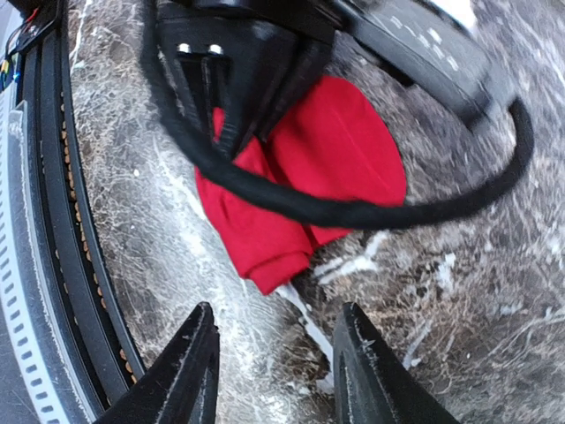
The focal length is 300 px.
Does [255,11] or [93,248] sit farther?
[93,248]

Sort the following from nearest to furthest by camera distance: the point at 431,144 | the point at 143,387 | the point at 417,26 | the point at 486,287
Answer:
the point at 143,387 < the point at 417,26 < the point at 486,287 < the point at 431,144

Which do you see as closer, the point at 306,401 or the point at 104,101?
the point at 306,401

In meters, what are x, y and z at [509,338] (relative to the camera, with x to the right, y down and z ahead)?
(0.127, 0.068, 0.119)

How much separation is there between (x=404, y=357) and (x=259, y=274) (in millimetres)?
84

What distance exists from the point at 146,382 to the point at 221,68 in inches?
5.64

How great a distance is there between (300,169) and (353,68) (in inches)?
2.98

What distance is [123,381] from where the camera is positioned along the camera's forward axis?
14.7 cm

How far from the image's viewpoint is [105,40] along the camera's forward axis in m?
0.212

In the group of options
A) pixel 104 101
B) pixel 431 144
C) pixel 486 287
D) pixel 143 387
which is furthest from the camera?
pixel 104 101

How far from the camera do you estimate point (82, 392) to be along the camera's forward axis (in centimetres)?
14.7

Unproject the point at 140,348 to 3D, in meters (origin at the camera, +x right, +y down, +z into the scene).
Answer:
(-0.076, 0.078, 0.150)

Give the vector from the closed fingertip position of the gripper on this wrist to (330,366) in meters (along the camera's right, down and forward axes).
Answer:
(0.027, 0.045, 0.053)

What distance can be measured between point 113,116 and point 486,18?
0.956 ft

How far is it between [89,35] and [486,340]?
0.386 m

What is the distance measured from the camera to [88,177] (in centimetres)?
18.0

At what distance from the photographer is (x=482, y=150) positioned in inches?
5.62

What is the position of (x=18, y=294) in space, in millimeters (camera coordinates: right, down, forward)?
(-196, 63, 169)

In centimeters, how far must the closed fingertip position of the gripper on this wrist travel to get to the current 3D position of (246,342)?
7.3

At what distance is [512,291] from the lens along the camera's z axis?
0.124 metres

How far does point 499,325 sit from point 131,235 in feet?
0.701

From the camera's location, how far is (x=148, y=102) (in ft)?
0.604

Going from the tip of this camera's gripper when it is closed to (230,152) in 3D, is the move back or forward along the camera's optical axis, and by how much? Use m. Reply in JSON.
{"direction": "forward", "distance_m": 0.050}

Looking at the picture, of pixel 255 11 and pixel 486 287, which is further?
pixel 486 287

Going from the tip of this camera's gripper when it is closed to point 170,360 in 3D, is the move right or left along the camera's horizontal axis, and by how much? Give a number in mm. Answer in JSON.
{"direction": "left", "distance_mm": 22}

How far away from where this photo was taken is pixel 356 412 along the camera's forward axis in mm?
63

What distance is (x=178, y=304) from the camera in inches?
6.00
